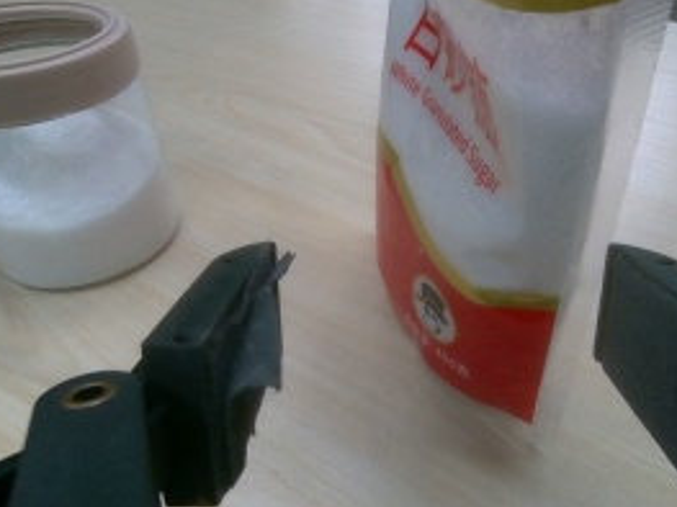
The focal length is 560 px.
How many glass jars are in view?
There is one glass jar in view.
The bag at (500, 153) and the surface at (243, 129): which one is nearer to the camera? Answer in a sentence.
Between the surface at (243, 129) and the bag at (500, 153), the nearer to the camera turns out to be the bag at (500, 153).
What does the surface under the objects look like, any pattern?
It has a pale wood-grain pattern.
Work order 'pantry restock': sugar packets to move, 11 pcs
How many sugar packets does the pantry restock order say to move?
The order says to move 11 pcs.
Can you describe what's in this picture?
A dark two-fingered gripper is positioned around an upright packet of white granulated sugar on a light wood-look surface, with a glass jar of white granules off to the left.
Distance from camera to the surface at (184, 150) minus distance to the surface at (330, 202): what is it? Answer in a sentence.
The additional distance from the camera to the surface at (184, 150), beyond the surface at (330, 202), is 1.8 inches.
